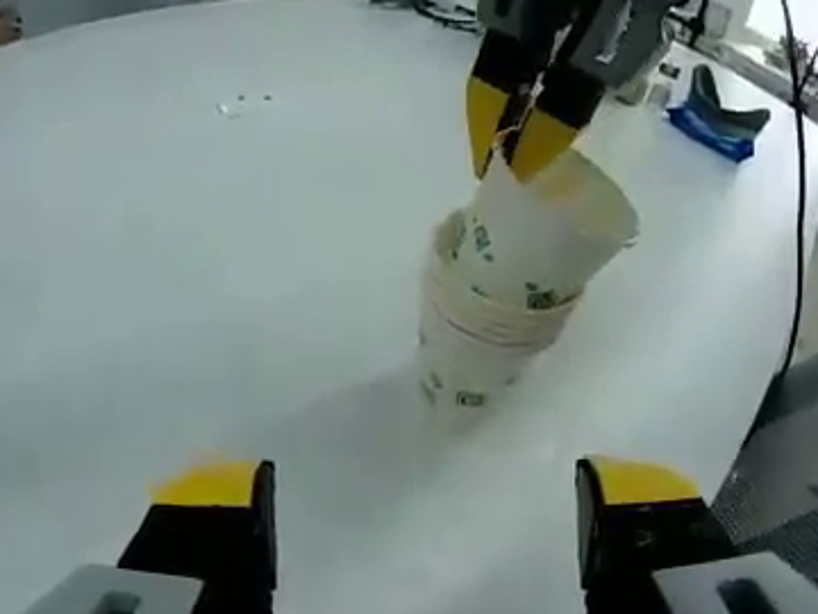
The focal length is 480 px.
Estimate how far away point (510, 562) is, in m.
0.203
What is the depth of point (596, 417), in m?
0.282
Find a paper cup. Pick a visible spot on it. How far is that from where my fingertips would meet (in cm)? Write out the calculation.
Where the fingertips would meet: at (412, 423), depth ≈ 12.4 cm
Paper cup: at (537, 239), depth ≈ 18.4 cm
Forward = object depth - fingertip depth = 18.4 - 12.4 = 6.0 cm
Right of the fingertips ≈ 4.8 cm
Down from the fingertips ≈ -5.0 cm
Total distance = √(forward² + right² + down²) = √(6.0² + 4.8² + (-5.0)²) = 9.2 cm
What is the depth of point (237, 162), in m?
0.436
